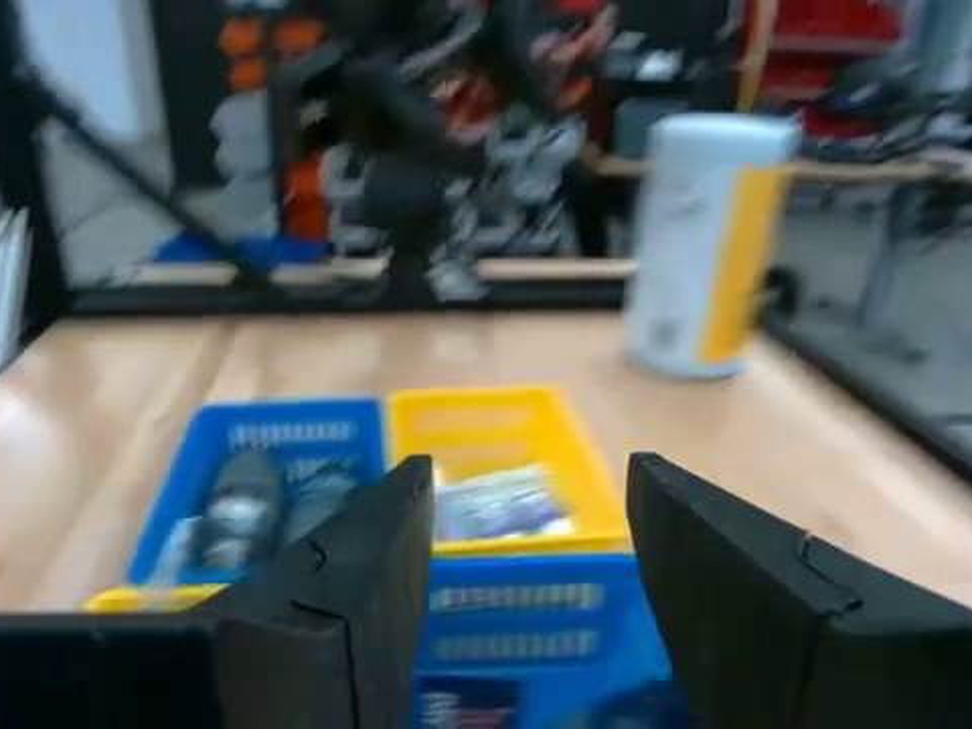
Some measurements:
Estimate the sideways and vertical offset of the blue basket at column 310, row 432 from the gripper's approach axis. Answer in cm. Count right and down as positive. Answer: [-10.8, 12.8]
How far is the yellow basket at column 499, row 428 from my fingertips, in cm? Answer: 32.6
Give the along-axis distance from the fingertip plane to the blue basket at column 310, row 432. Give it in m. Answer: 0.278
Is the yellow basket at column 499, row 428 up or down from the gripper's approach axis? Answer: down
